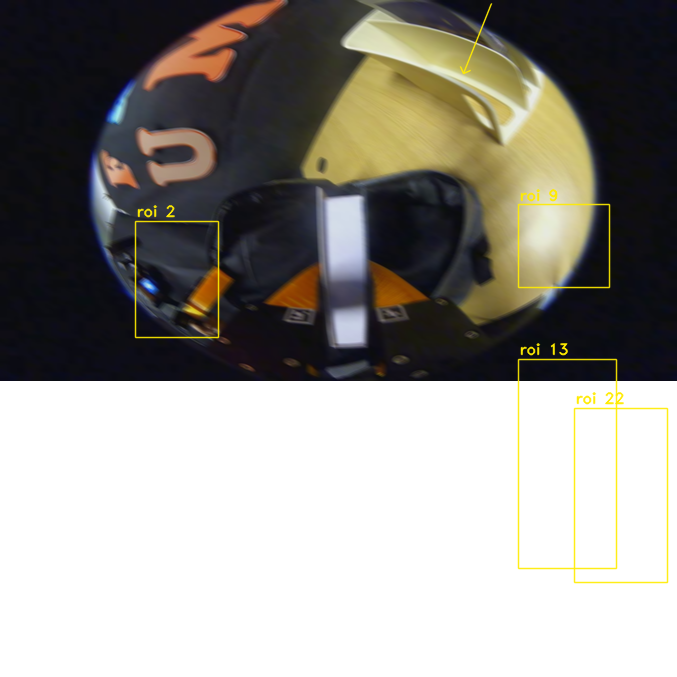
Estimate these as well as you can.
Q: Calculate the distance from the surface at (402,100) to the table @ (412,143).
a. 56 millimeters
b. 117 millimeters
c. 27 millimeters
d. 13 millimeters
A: b.
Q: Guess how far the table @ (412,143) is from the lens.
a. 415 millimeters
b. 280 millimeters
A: b.
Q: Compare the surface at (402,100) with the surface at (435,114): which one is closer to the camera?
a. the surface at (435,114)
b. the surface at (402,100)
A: a.
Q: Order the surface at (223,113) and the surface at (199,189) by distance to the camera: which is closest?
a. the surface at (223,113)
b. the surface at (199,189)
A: a.
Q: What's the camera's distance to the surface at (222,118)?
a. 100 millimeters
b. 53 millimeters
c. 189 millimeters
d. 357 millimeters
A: d.
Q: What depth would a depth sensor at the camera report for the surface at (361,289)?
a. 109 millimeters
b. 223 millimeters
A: a.
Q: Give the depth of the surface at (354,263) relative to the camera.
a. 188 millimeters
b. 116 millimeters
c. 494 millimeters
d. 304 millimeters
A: b.
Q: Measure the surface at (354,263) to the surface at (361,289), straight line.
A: 24 millimeters
